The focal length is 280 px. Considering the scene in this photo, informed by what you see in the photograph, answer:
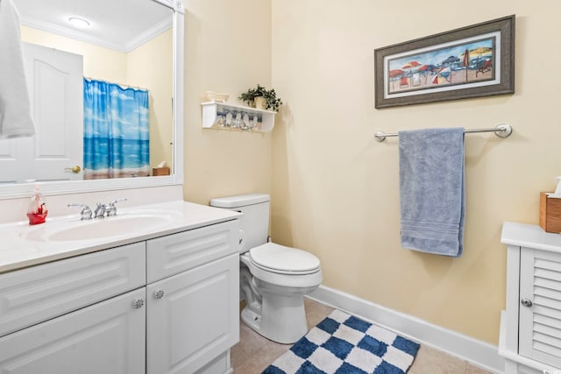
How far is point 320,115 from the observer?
2062 mm

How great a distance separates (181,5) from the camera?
1.67 meters

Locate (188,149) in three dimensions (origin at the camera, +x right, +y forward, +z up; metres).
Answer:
(-0.58, 1.77, 0.24)

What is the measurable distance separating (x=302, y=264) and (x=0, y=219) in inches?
55.3

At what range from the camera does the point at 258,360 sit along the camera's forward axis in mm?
1512

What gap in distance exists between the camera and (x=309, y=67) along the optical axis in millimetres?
2104

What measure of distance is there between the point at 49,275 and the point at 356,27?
2.06 m

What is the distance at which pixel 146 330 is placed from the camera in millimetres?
1043

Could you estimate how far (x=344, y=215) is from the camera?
198 centimetres

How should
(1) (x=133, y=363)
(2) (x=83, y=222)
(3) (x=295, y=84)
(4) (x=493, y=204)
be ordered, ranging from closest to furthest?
(1) (x=133, y=363) < (2) (x=83, y=222) < (4) (x=493, y=204) < (3) (x=295, y=84)

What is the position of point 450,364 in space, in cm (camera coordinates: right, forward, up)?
(91, 149, -95)

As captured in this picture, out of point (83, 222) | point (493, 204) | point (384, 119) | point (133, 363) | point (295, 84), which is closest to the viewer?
point (133, 363)

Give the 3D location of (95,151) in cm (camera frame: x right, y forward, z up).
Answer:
(-93, 139, 18)

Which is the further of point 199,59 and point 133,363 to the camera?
point 199,59

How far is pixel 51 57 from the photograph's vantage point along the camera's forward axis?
1238 millimetres

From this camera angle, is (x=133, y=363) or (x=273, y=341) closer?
(x=133, y=363)

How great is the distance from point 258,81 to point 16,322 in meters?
1.98

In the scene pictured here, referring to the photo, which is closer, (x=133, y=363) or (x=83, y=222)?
(x=133, y=363)

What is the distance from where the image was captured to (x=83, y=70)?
1.34 meters

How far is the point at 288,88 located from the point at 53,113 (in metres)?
1.54

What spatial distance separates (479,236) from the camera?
148cm

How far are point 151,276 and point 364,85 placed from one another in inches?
65.2

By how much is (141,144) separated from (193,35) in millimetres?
779
